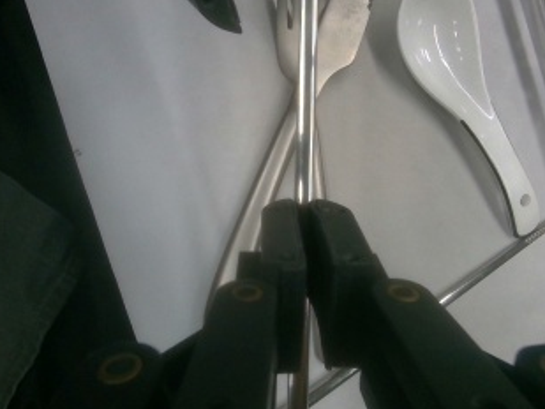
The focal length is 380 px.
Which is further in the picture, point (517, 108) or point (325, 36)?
point (517, 108)

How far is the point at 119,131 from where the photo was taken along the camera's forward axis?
0.547ft

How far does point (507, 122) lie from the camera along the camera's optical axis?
19.6 cm

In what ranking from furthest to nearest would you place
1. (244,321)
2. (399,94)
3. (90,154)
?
(399,94), (90,154), (244,321)

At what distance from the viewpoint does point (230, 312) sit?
62 millimetres

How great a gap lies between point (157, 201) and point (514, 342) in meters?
0.190

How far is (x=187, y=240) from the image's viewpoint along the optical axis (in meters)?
0.171

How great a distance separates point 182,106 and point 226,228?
58 mm

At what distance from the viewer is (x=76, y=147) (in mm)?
164

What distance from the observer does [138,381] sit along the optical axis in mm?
52

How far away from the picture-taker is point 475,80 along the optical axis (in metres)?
0.183

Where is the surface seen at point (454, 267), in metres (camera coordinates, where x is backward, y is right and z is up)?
(-0.191, 0.090, -0.031)

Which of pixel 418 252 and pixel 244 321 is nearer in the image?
pixel 244 321

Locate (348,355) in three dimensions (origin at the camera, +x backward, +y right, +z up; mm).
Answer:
(-77, 15, -30)

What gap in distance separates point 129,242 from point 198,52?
0.296 ft

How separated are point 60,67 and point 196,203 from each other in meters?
0.082

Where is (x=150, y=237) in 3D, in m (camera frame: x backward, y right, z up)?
(-0.168, -0.054, -0.014)

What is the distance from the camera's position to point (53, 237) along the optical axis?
20.8 cm

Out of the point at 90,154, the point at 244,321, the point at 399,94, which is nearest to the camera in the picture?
the point at 244,321

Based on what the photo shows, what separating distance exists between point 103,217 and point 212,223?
4.7 cm

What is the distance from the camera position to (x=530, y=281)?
197 millimetres

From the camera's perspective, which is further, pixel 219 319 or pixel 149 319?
pixel 149 319
